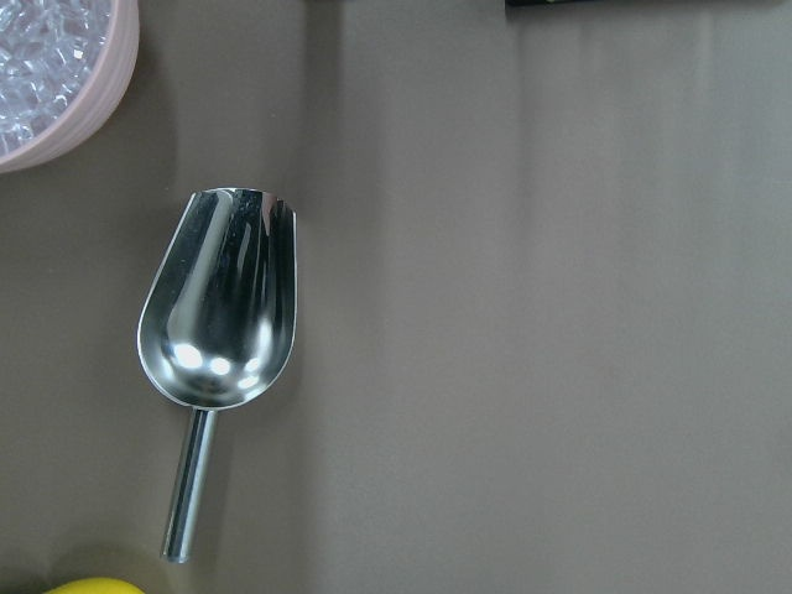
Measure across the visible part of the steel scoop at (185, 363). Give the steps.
Physical size ≈ 8.3 cm
Endpoints: (138, 344), (261, 394)
Apparent size = √((261 - 138)² + (394 - 344)²) = 133 px
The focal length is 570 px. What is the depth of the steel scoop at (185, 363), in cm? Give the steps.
Depth = focal length · physical size / apparent size = 570 · 8.3 / 133 = 35.6 cm
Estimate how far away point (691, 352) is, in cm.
40.3
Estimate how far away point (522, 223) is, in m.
0.40
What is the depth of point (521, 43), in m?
0.39
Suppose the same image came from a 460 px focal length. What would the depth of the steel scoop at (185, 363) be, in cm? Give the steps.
Depth = focal length · physical size / apparent size = 460 · 8.3 / 133 = 28.7 cm
